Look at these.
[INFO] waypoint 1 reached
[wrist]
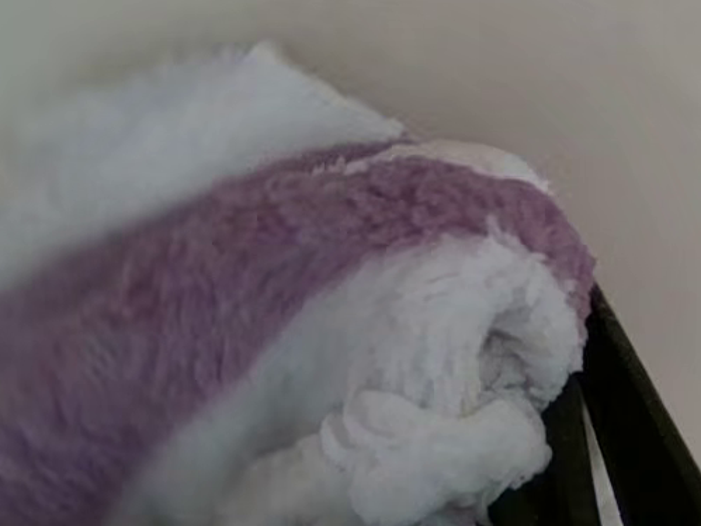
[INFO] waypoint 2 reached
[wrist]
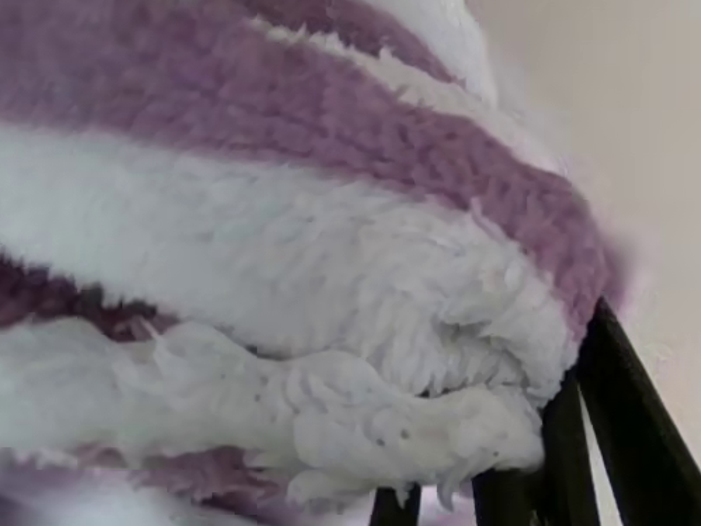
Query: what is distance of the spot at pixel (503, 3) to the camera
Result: 19 cm
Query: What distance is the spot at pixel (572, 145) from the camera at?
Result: 20 cm
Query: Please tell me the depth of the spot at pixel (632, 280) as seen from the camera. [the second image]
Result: 21 cm
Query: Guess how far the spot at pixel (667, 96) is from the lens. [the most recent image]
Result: 20 cm
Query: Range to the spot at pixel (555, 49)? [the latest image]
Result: 19 cm
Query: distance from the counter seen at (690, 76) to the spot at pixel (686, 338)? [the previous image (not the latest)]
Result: 4 cm
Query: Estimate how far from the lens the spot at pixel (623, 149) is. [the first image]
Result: 13 cm
